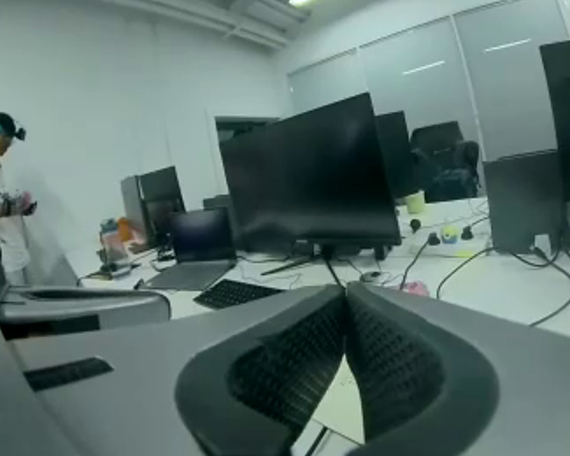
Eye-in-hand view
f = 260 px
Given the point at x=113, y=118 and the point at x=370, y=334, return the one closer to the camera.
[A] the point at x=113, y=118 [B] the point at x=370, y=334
B
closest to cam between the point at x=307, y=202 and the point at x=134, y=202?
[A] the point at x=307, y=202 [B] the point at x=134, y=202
A
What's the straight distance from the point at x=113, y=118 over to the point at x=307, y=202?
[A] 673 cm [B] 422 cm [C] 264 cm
C
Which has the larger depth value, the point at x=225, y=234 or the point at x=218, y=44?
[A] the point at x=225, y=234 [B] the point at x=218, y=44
B
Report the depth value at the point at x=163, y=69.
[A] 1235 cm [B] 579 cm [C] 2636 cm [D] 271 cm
D
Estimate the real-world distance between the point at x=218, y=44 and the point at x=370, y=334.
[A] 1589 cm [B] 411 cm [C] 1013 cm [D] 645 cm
B
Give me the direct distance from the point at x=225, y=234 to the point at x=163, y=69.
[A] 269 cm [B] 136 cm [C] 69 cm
A
